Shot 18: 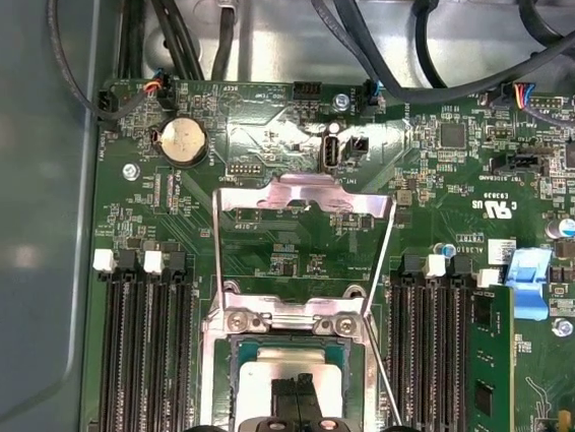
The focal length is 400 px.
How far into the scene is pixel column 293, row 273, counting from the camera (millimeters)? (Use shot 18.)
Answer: 178 millimetres
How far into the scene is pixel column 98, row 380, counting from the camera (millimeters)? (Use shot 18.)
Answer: 167 millimetres
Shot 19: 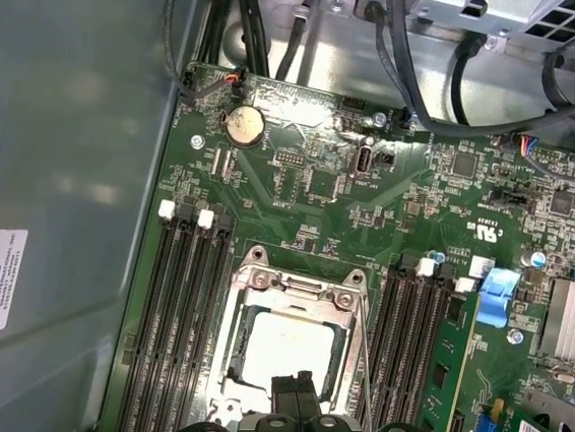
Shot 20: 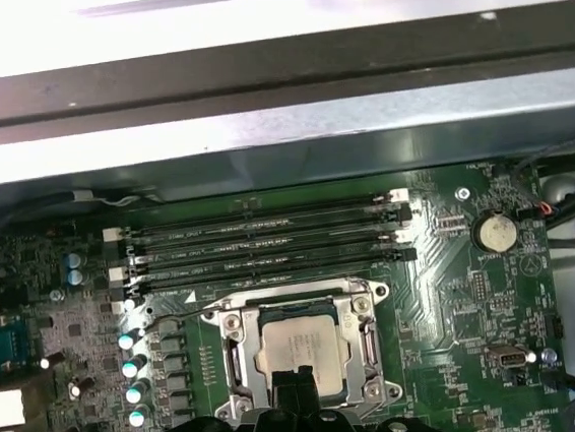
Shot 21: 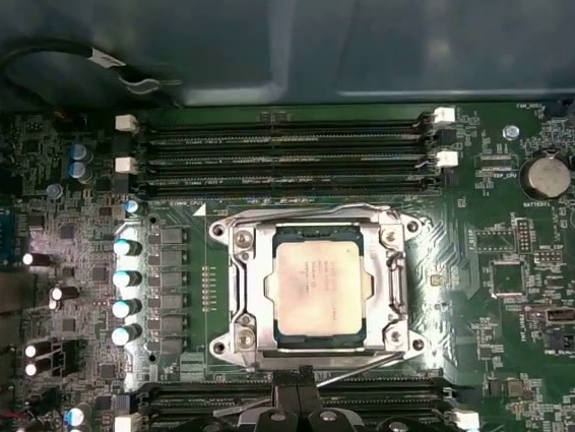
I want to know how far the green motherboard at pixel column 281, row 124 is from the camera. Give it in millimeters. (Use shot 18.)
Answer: 186 millimetres
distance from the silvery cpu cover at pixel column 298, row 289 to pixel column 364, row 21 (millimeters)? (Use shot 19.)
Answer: 162 millimetres
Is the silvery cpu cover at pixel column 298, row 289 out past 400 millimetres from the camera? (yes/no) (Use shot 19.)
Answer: No
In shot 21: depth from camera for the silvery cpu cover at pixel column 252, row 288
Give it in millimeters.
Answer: 186 millimetres
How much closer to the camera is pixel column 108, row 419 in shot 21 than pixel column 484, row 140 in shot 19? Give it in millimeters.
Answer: 49 millimetres
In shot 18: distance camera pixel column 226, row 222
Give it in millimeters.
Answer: 179 millimetres
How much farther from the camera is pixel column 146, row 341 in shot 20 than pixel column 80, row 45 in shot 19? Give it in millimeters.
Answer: 90 millimetres
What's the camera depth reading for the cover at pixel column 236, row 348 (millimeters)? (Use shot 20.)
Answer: 211 millimetres
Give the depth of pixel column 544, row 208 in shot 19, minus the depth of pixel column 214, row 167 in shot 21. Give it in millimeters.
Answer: 33 millimetres
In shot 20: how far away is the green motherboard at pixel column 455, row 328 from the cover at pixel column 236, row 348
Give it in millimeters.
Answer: 120 millimetres
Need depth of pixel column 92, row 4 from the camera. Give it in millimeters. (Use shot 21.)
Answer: 130 millimetres
